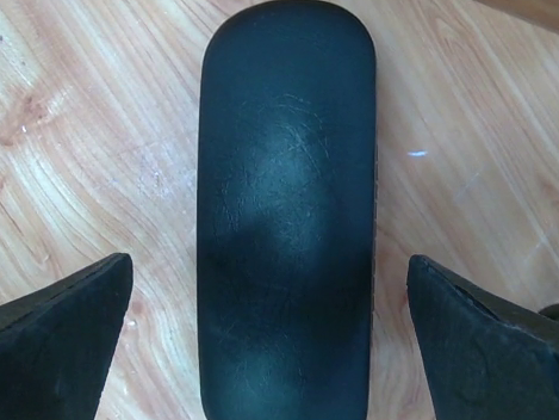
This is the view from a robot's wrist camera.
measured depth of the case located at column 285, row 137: 14.7 cm
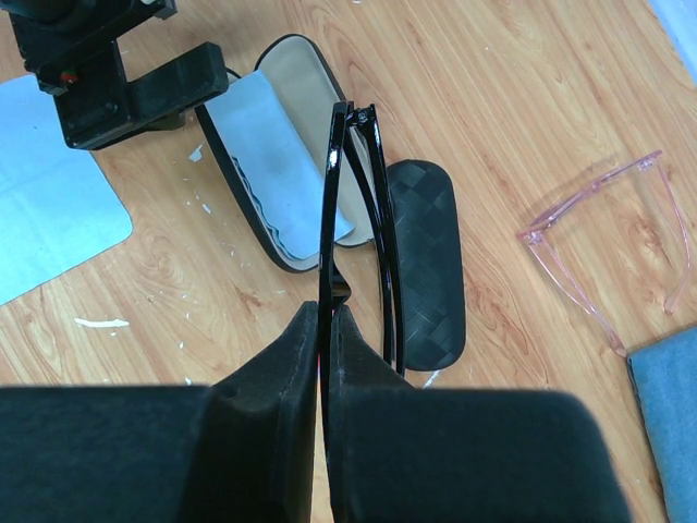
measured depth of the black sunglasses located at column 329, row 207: 15.1 cm
